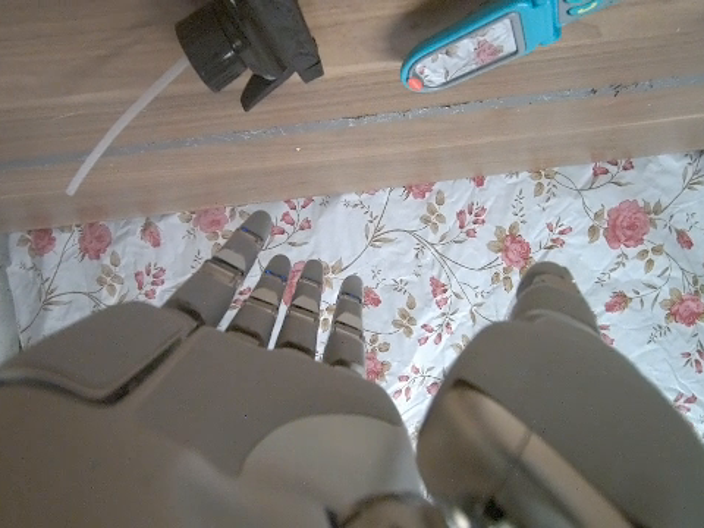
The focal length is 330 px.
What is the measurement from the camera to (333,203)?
1.924 ft

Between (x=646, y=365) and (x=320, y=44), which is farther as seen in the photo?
(x=646, y=365)

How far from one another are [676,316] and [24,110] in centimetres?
94.9

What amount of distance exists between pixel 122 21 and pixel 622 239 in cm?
77.3

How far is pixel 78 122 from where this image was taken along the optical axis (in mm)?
236

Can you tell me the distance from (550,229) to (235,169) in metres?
0.55

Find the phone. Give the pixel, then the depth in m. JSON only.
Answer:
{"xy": [481, 41], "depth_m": 0.185}

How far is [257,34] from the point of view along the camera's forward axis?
163mm

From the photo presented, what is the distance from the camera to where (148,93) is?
21.1 cm

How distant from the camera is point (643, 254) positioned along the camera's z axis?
0.64 meters

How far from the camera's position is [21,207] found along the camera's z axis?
1.299 feet

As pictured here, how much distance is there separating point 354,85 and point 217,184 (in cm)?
25.1

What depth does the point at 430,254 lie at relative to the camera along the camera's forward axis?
60.8 cm

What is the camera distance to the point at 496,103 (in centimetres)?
32.7

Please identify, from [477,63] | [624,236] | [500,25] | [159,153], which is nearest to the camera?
[500,25]

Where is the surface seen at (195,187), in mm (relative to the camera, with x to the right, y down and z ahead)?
(-212, -95, 424)

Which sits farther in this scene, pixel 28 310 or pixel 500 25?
pixel 28 310

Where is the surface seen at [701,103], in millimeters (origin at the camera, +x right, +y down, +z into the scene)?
(396, -168, 417)
